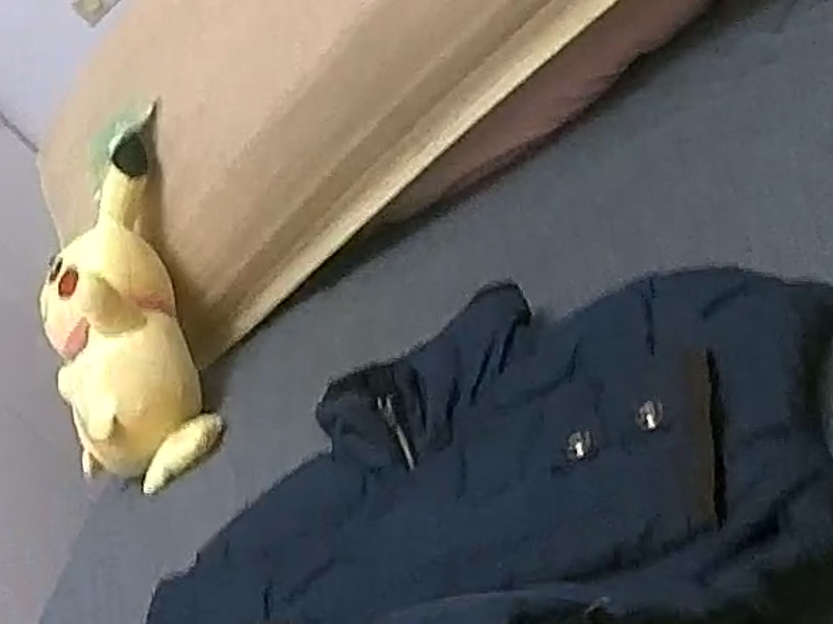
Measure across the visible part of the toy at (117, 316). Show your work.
Physical size ~ 15.8 cm
Edges: (47, 335), (173, 301)
Apparent size = sqrt((173 - 47)**2 + (335 - 301)**2) = 131 px
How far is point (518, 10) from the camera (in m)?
0.75
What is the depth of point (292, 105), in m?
0.90
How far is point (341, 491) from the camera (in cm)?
55.9
